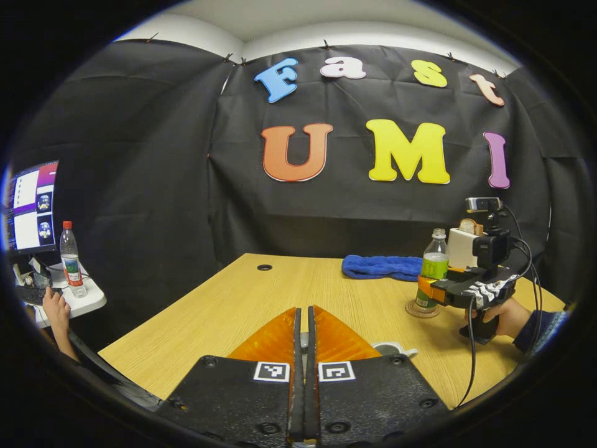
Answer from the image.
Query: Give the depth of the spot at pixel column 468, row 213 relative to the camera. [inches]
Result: Roughly 22.7in from the viewpoint.
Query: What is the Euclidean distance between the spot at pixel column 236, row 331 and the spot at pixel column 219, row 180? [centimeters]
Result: Around 75.5cm.
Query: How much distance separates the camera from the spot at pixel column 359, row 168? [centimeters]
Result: About 70.8cm from the camera.
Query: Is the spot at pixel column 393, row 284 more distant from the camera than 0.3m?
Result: yep
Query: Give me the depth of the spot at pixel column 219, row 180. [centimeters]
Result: The camera is 85.4cm from the spot at pixel column 219, row 180.
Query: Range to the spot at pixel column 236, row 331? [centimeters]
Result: The spot at pixel column 236, row 331 sits about 30.6cm away.
